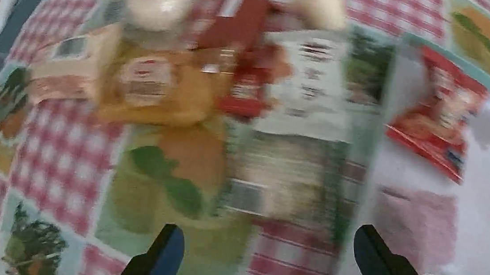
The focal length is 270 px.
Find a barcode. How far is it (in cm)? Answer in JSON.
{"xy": [247, 195], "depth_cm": 16.1}
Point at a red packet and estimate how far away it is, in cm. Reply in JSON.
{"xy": [429, 129], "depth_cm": 16.5}
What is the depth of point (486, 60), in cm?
21.2
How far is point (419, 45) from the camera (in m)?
0.177
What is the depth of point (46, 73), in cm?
16.2
